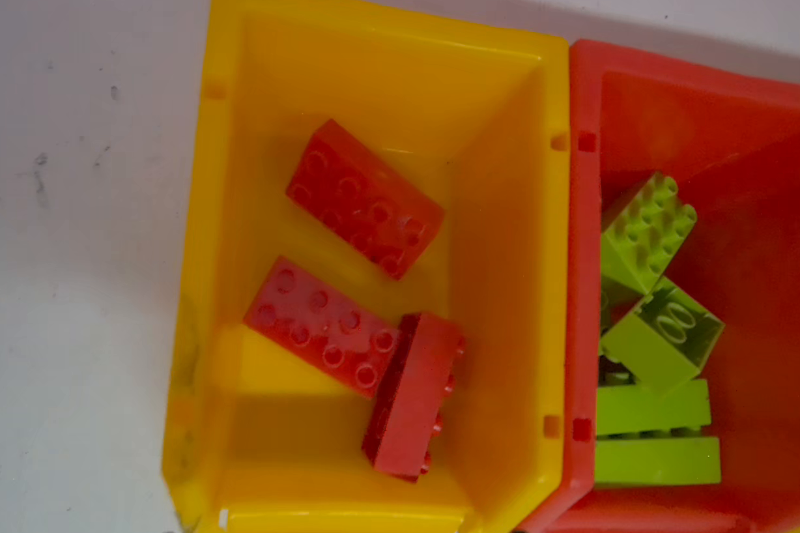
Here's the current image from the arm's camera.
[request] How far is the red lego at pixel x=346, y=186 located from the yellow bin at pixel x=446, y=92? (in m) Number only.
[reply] 0.05
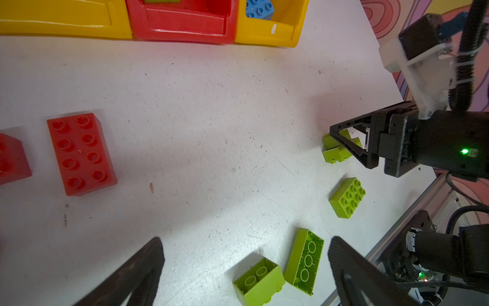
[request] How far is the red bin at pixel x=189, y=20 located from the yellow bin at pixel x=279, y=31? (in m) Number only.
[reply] 0.14
